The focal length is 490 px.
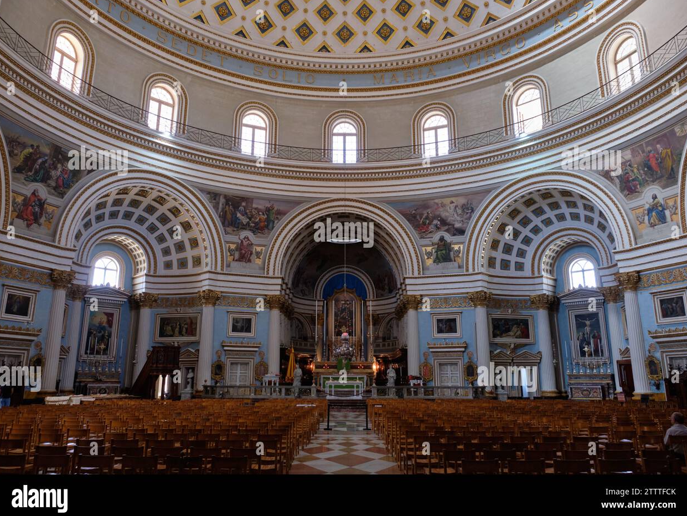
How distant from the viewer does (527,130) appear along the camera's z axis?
2666 cm

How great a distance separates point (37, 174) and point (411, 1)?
23390 millimetres

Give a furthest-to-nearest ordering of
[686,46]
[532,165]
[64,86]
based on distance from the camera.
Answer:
[532,165] > [64,86] > [686,46]

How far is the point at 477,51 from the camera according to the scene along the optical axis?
2838cm

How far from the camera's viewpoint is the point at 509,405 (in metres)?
16.6

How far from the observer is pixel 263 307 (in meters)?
28.0

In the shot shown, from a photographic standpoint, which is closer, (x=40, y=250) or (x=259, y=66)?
(x=40, y=250)

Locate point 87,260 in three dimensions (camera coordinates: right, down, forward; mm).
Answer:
(-14008, 122, 26758)

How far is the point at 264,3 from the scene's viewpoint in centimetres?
3001

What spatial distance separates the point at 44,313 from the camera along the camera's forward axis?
67.2 feet

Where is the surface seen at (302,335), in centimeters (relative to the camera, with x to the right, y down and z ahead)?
(-310, 587, 3705)

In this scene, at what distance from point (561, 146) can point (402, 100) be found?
10073 millimetres

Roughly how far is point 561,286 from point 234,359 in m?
19.3

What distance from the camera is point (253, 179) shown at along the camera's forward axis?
1106 inches

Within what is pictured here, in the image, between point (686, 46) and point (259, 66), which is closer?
point (686, 46)

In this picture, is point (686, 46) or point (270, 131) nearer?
point (686, 46)

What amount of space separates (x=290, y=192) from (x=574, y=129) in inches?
603

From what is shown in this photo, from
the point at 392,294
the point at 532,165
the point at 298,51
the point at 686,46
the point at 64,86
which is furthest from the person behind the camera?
the point at 392,294

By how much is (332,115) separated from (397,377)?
17.7 metres

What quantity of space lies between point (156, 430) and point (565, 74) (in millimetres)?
25449

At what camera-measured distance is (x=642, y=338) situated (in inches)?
817

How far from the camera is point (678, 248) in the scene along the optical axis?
19493mm

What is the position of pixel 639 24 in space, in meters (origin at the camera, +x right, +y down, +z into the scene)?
(13.06, -10.30, 21.64)
